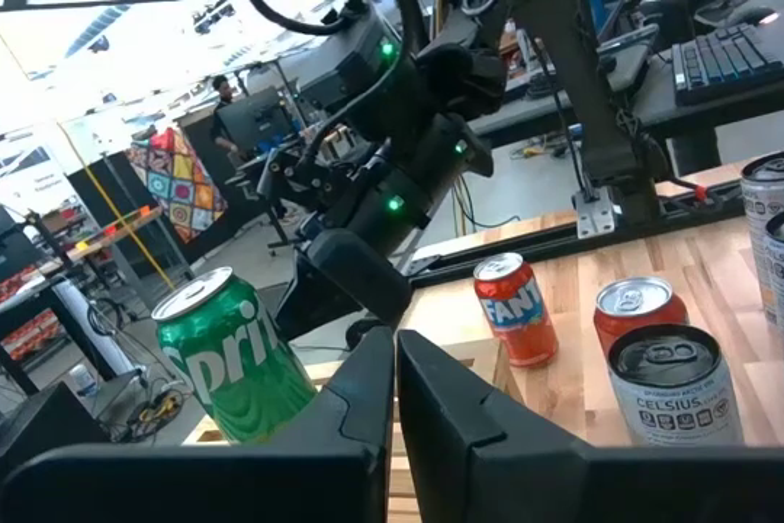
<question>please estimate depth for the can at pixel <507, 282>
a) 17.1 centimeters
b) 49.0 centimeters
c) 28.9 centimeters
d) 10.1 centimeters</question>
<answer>b</answer>
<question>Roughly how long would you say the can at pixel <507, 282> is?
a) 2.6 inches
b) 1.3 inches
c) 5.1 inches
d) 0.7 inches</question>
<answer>c</answer>
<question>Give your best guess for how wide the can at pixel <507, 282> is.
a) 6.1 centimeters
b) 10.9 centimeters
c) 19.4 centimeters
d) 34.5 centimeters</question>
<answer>a</answer>
